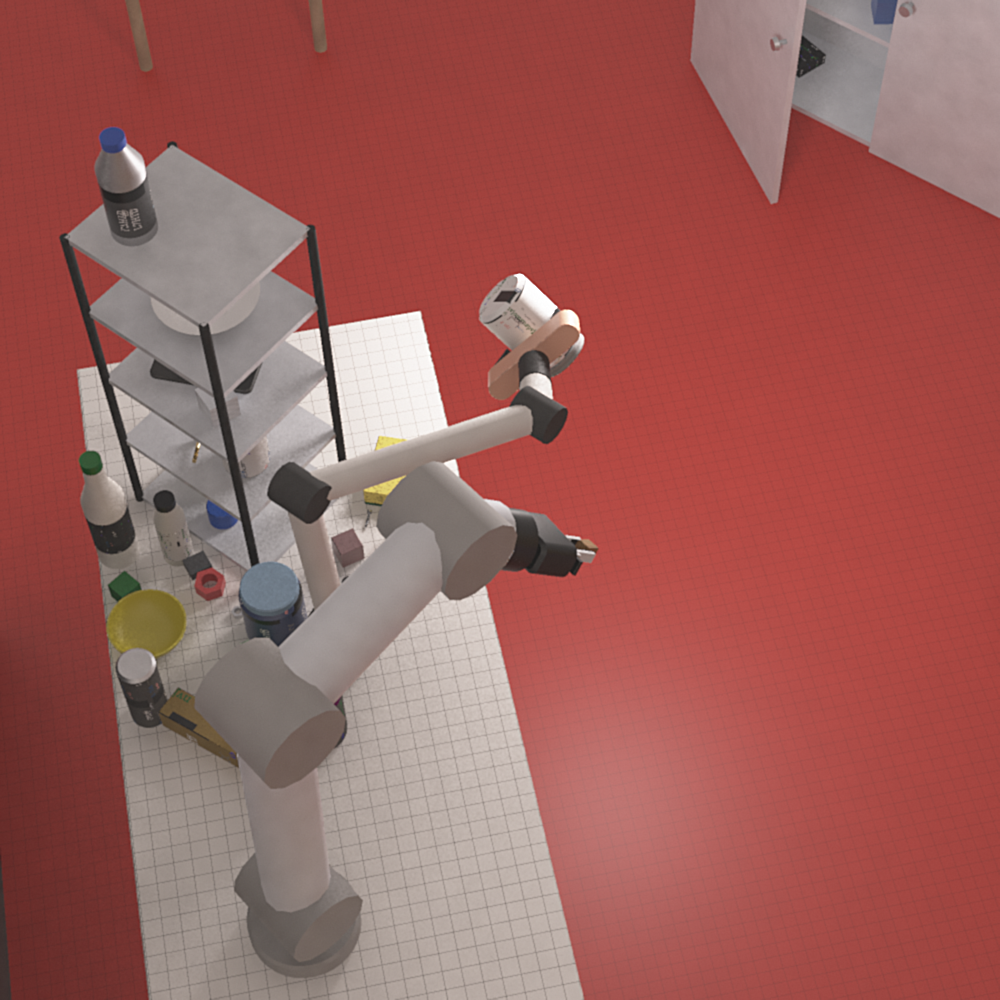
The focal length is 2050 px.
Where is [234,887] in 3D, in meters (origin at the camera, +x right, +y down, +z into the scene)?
(-0.329, 0.481, 2.538)

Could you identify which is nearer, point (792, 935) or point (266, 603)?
point (266, 603)

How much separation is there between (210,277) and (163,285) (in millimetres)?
57

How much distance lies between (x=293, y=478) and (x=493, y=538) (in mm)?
289

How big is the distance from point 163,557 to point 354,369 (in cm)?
42.5

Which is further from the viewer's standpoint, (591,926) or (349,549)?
(591,926)

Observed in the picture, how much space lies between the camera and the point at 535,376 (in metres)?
2.638

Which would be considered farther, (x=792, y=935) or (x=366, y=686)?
(x=792, y=935)

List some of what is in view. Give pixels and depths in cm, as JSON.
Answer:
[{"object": "block", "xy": [196, 564], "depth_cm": 290.8}]

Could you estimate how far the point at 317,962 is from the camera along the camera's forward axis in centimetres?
255.5

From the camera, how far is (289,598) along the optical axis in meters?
2.762

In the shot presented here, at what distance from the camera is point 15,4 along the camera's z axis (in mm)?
4556

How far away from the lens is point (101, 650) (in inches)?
142.95

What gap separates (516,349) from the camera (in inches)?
107.68

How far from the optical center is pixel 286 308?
2.627 meters

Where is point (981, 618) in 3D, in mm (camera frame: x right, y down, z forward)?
(857, 211, 3640)

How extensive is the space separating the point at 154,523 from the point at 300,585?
232mm

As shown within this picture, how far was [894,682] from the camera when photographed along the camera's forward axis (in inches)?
140.59
